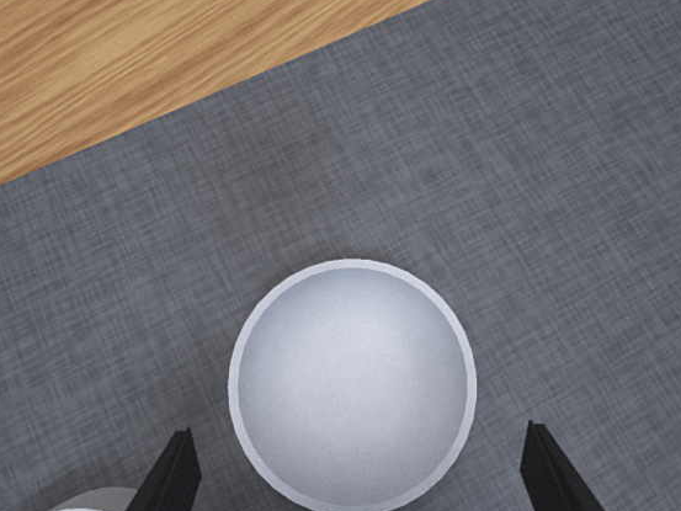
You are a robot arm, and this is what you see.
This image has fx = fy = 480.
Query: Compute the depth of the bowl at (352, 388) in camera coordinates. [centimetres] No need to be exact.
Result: 18
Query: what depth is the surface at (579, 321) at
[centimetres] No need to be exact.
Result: 19
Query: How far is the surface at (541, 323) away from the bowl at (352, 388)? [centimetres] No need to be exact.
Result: 8
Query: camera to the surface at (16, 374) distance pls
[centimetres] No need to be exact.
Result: 18
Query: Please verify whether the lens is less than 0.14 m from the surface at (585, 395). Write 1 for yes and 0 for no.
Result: 0
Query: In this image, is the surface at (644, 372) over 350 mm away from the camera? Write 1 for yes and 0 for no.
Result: 0
